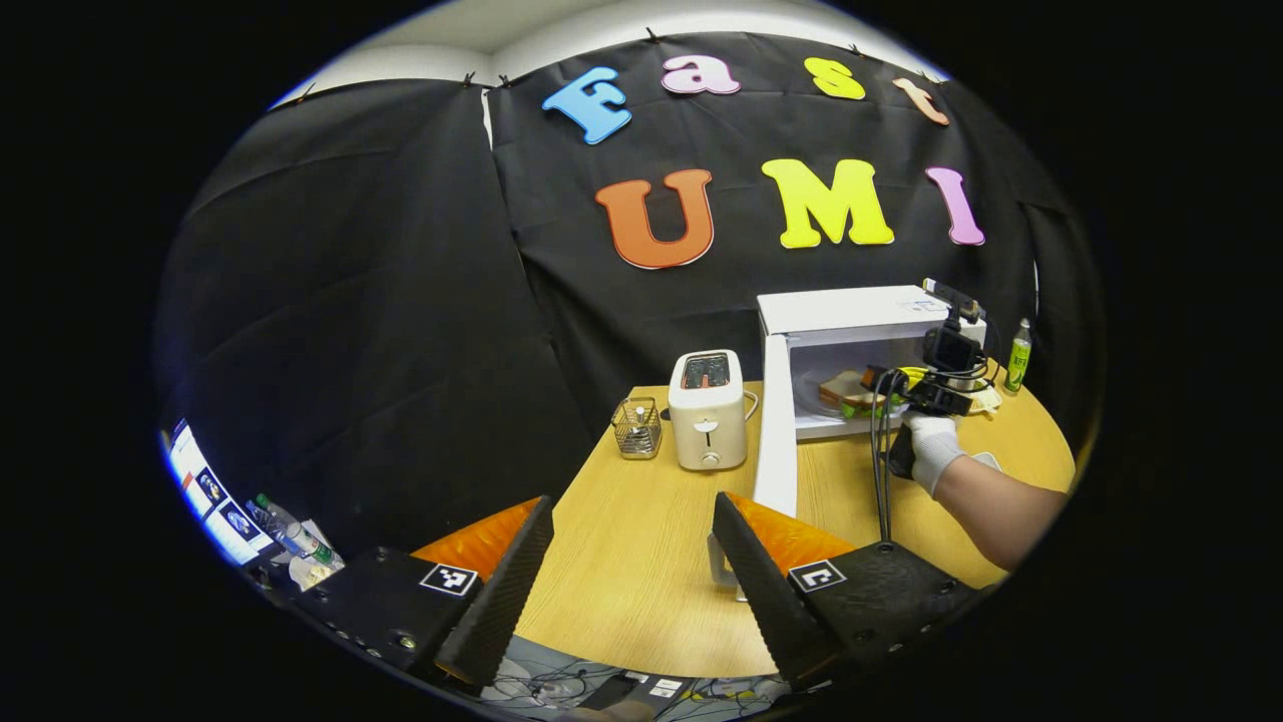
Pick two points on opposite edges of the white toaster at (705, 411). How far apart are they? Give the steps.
True size ≈ 11.2 cm
Edge pixels: (670, 415), (744, 408)
Apparent size = √((744 - 670)² + (415 - 408)²) = 74 px
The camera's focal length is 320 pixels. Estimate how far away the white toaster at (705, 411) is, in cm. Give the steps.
Distance = focal length · true size / apparent size = 320 · 11.2 / 74 = 48.4 cm
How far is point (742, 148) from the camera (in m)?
0.620
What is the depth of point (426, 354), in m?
0.615
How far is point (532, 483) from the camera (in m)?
0.847
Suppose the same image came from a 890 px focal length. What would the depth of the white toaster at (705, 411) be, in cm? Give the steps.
Distance = focal length · true size / apparent size = 890 · 11.2 / 74 = 134.7 cm
